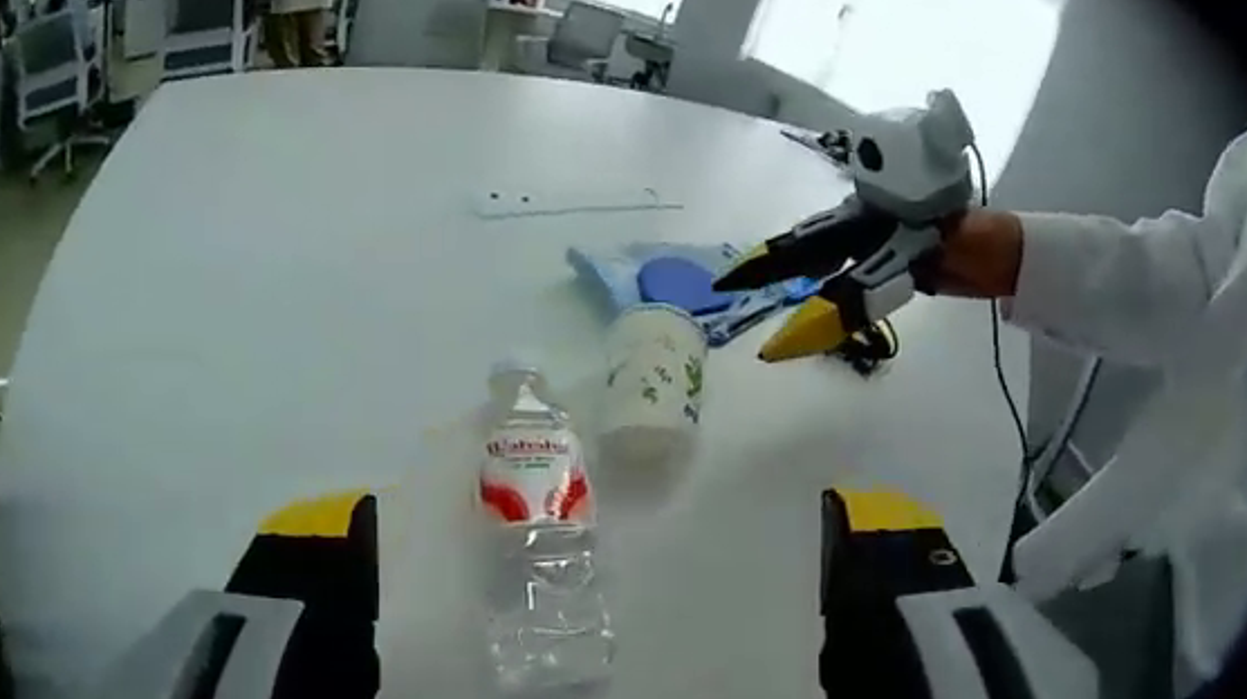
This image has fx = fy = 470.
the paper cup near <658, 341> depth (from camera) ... 26.7 cm.
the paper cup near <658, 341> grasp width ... 5.3 cm.
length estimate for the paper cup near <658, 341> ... 9.4 cm.
